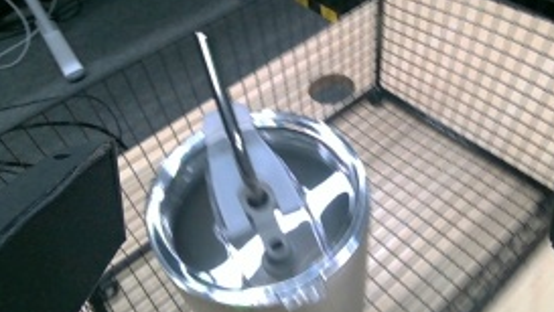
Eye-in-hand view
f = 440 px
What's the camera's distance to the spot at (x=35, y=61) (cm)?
174.4
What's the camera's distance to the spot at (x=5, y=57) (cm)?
178.5
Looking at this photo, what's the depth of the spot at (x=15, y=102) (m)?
1.588
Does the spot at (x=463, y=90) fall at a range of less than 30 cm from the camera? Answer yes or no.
No.
